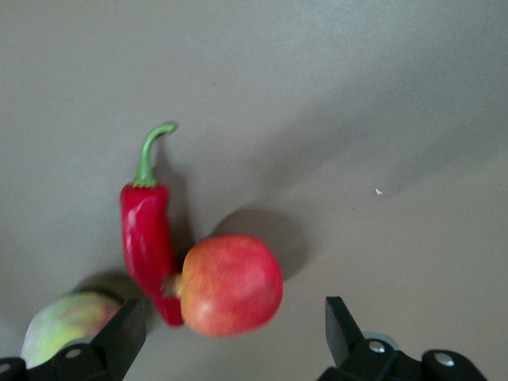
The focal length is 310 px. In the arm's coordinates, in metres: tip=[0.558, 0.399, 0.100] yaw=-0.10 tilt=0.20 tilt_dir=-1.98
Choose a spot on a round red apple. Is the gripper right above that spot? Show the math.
Round red apple: pixel (231, 284)
Where the gripper would land: (244, 252)
Offset right in the picture ≈ -0.008 m
Offset up in the picture ≈ -0.015 m
Picture right, in the arm's axes = (cos(yaw), sin(yaw)) = (cos(-0.10), sin(-0.10)) = (0.995, -0.100)
Picture up, in the arm's axes = (-sin(yaw), cos(yaw)) = (0.100, 0.995)
Move = offset right × picture right + offset up × picture up = -0.008 × (0.995, -0.100) + (-0.015) × (0.100, 0.995) = (-0.009, -0.014) m
Goal = tip + move = (0.558, 0.399) + (-0.009, -0.014) = (0.549, 0.385) m
Distance to move = √((-0.009)² + (-0.014)²) = 0.017 m
Lined up (within 0.02 m)? 0.017 < 0.02, so yes
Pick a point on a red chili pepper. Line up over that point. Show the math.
Red chili pepper: pixel (147, 239)
Where the gripper would land: (244, 252)
Offset right in the picture ≈ -0.071 m
Offset up in the picture ≈ 0.008 m
Picture right, in the arm's axes = (cos(yaw), sin(yaw)) = (cos(-0.10), sin(-0.10)) = (0.995, -0.100)
Picture up, in the arm's axes = (-sin(yaw), cos(yaw)) = (0.100, 0.995)
Move = offset right × picture right + offset up × picture up = -0.071 × (0.995, -0.100) + 0.008 × (0.100, 0.995) = (-0.070, 0.015) m
Goal = tip + move = (0.558, 0.399) + (-0.070, 0.015) = (0.488, 0.414) m
Distance to move = √((-0.070)² + 0.015²) = 0.072 m
Already lined up (within 0.02 m)? 0.072 ≥ 0.02, so no
